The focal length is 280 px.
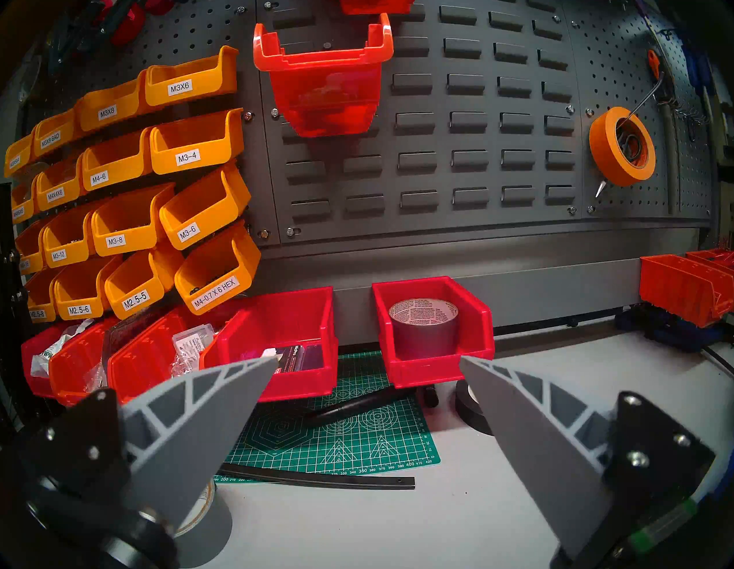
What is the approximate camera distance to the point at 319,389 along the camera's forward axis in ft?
0.842

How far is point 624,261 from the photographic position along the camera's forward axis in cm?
39.3

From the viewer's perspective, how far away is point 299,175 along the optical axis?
1.168ft

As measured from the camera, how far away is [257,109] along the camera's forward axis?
330 mm

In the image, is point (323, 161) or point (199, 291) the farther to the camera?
point (323, 161)

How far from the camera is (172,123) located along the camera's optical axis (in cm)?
29.2

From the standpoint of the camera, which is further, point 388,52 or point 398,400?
point 398,400

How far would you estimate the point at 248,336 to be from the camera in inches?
12.19

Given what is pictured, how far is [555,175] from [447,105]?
7.48 inches

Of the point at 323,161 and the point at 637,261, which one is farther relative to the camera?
the point at 637,261

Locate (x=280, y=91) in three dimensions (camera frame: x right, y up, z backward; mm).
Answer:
(-68, 153, -204)

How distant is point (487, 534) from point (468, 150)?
1.397 feet

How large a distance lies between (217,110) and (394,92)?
0.229m

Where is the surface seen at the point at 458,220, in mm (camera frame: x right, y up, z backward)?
(129, 90, -388)

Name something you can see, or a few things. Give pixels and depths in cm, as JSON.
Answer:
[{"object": "packet", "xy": [290, 360], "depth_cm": 30.6}, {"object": "grey tape roll", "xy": [425, 341], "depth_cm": 29.8}, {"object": "green cutting mat", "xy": [349, 433], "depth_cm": 32.9}]

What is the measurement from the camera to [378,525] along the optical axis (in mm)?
219

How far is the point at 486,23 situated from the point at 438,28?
0.074m

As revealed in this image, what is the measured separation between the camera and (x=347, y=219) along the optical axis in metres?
0.376
